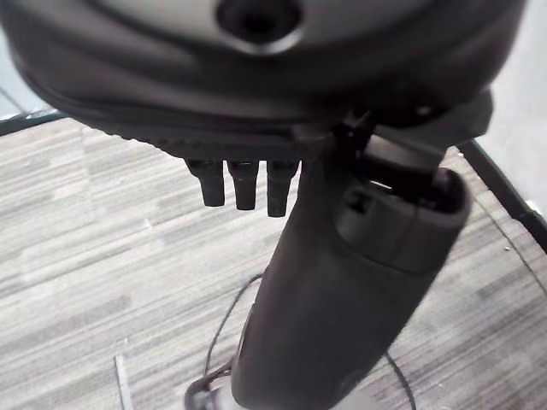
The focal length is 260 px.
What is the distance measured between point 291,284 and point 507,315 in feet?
2.733

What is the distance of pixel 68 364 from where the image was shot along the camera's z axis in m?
0.560

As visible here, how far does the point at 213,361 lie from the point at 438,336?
53.1 cm

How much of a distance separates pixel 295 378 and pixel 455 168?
3.036ft

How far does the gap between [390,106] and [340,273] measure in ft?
0.136

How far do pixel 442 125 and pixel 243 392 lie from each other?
4.73 inches

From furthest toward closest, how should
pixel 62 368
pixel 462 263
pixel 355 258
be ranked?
1. pixel 462 263
2. pixel 62 368
3. pixel 355 258

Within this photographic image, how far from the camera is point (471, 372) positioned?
1.918 feet

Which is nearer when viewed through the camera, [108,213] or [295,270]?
[295,270]

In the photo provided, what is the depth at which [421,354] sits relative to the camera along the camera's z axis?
59.8 cm

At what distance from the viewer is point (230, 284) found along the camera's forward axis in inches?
25.50

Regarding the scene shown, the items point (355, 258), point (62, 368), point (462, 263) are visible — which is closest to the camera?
point (355, 258)

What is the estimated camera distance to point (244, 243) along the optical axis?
0.694 m

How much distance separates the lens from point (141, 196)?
747 mm

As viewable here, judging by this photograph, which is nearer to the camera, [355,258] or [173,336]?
[355,258]

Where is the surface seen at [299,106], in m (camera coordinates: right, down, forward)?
(0.005, -0.021, 0.050)

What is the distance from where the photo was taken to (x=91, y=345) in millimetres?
578

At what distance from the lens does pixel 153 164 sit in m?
0.796

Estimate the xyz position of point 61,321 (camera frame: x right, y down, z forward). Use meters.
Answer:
(-0.495, 0.252, 0.597)

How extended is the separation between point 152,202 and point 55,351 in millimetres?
404

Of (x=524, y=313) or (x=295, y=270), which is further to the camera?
(x=524, y=313)

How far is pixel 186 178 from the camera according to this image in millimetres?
775

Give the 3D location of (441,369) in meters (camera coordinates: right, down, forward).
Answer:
(0.381, 0.356, 0.586)
